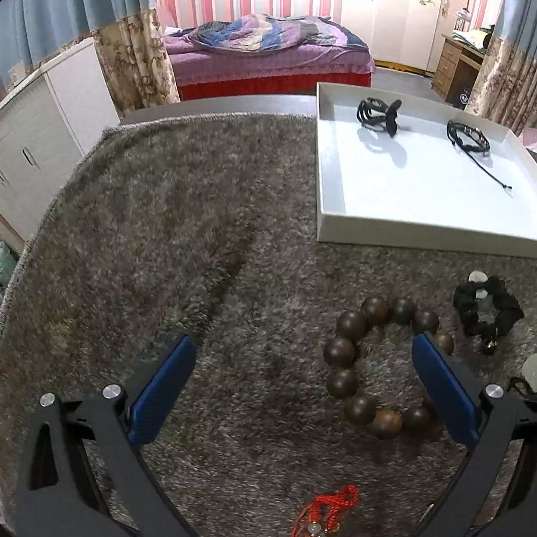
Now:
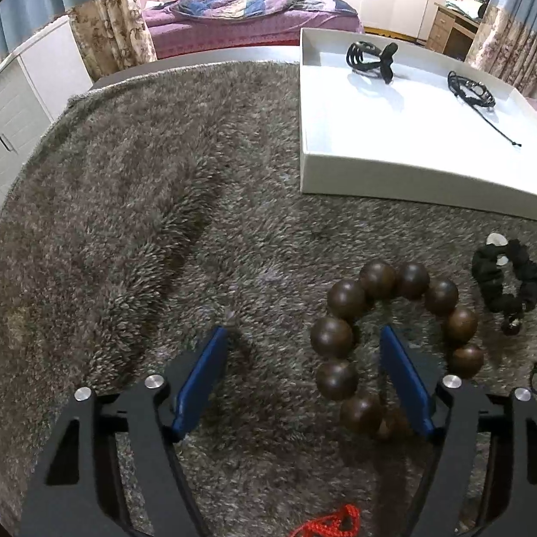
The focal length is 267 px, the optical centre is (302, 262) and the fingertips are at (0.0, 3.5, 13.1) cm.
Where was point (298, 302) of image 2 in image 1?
[314, 326]
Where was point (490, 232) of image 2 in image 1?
[472, 271]
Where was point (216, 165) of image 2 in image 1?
[250, 216]
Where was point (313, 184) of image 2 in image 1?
[327, 235]
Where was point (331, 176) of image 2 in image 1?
[342, 229]
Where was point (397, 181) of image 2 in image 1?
[395, 233]
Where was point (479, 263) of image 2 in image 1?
[458, 297]
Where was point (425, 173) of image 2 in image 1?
[419, 227]
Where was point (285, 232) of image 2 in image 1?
[305, 272]
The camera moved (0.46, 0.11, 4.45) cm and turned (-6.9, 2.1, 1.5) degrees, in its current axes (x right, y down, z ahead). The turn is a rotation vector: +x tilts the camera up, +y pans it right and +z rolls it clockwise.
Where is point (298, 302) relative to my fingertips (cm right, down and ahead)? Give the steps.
In image 1: (314, 326)
Lens distortion: small
Corrected for the turn = (314, 326) rotated by (6.9, -2.1, -1.5) degrees = (305, 293)
Shift in y = 293 − 302 = -9 px, too small to triangulate
Depth by eye ≈ 13.2 cm
Right of the camera = (x − centre x) × depth / focal length = (298 − 302) × 13.2 / 267 = -0.2 cm
Down from the camera = (y − centre y) × depth / focal length = (302 − 262) × 13.2 / 267 = 2.0 cm
Offset = (right, down, depth) − fingertips = (-0.2, 2.0, 13.2) − (0.0, 3.5, 13.1) = (-0.2, -1.5, 0.1) cm
Would closing now pinch that exact spot? maybe
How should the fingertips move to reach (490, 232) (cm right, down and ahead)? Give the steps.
In image 1: (472, 271)
Lens distortion: too large to triangulate
Depth by eye ≈ 16.0 cm
Right of the camera ≈ 13.9 cm
Down from the camera ≈ -2.2 cm
Offset = (right, down, depth) − fingertips = (13.9, -2.2, 16.0) − (0.0, 3.5, 13.1) = (13.9, -5.7, 2.9) cm
Would closing now pinch that exact spot? no
